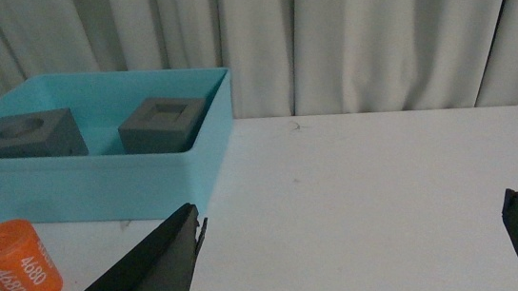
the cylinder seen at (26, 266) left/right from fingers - Left: 26.1 cm
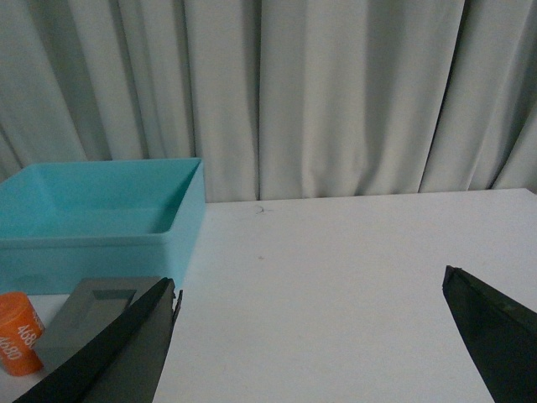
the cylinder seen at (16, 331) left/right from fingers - Left: 26.4 cm
